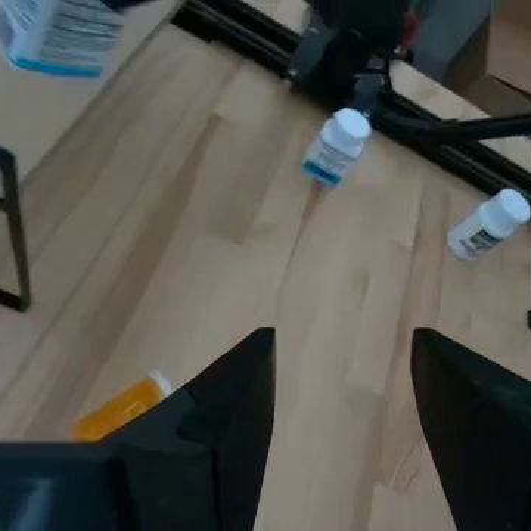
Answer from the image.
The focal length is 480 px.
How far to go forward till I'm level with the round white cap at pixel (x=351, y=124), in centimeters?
42.6 centimeters
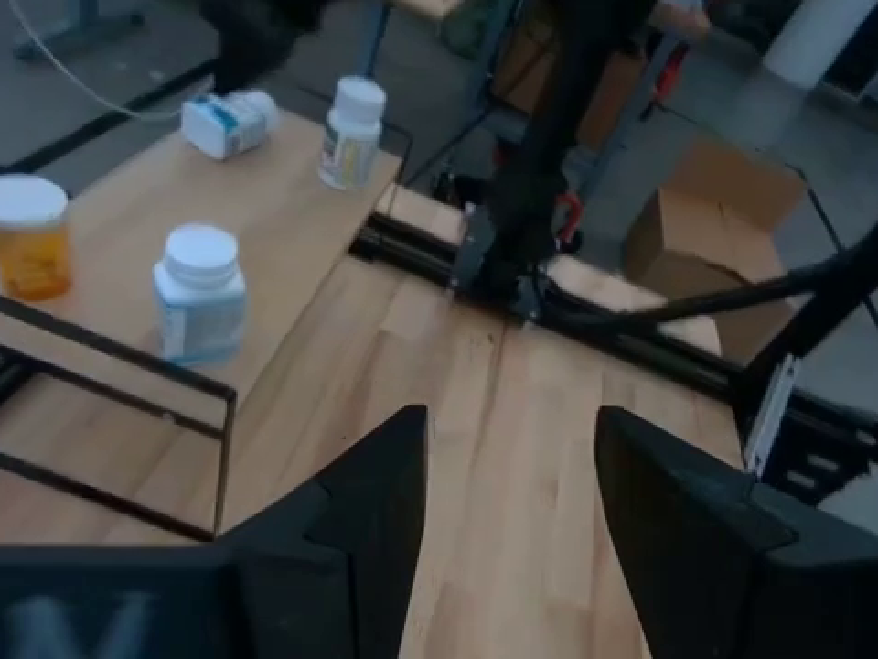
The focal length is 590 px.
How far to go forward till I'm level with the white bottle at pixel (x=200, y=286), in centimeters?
23.3 centimeters
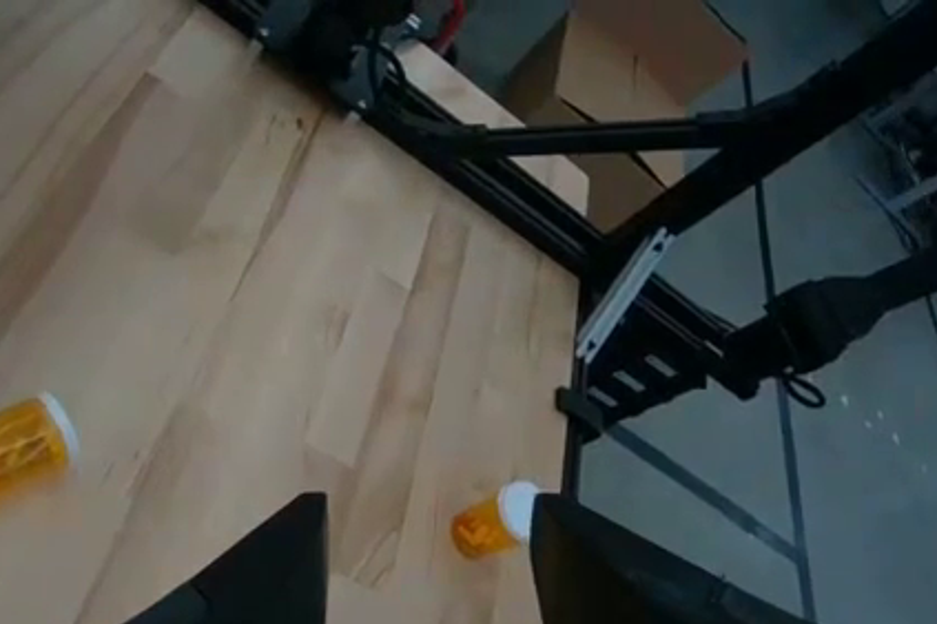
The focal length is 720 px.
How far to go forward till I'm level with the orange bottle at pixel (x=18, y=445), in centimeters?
25.0 centimeters
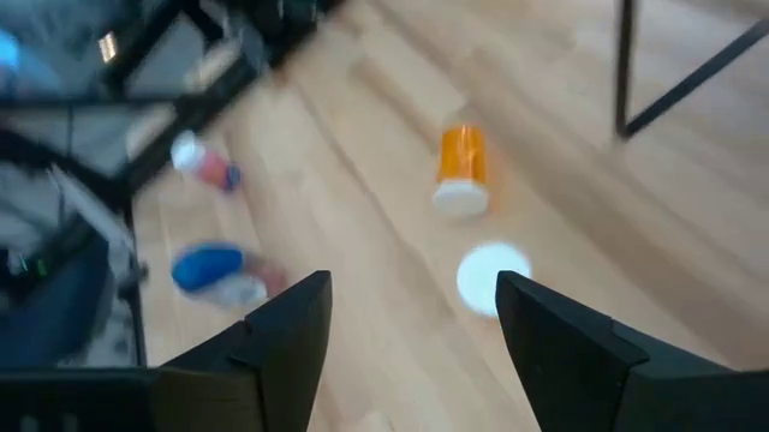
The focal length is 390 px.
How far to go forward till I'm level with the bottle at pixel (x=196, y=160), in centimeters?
35.2 centimeters
